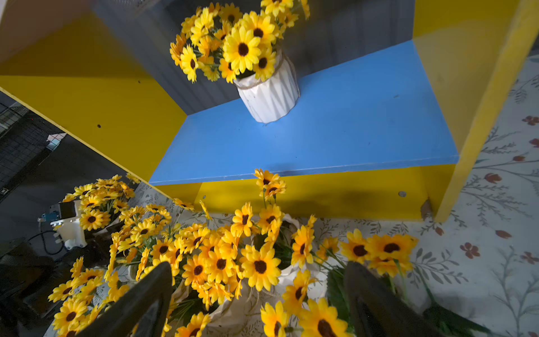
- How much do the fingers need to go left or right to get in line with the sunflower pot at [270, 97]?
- 1.1 centimeters to the right
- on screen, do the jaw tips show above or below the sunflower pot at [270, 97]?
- below
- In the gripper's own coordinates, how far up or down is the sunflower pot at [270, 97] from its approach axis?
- 4.5 centimeters up
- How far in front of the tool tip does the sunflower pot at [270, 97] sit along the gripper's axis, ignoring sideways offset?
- 23.8 centimeters
